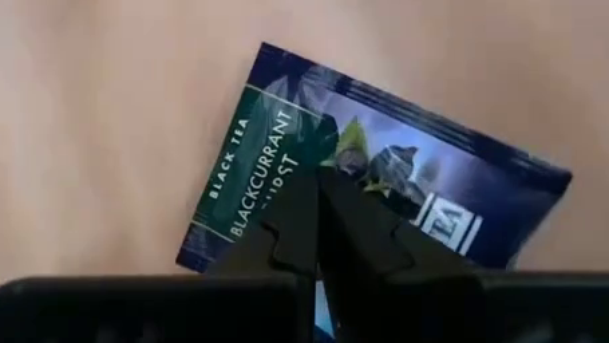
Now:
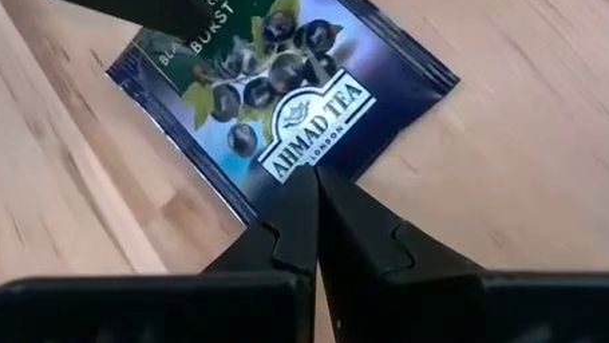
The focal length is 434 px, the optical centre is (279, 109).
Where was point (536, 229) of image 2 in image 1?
out of view
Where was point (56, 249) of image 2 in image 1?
out of view
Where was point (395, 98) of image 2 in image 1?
moved
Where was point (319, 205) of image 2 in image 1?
on the gripper
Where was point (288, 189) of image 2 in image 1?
on the gripper
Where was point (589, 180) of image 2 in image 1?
out of view
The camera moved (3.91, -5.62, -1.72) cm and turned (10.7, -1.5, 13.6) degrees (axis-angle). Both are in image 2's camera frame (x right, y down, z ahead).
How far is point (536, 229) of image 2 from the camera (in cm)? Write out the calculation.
Same point in image 1: out of view, so can't triangulate
Depth ~ 9.4 cm
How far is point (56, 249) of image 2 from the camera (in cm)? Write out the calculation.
Same point in image 1: out of view, so can't triangulate
Depth ~ 14.9 cm
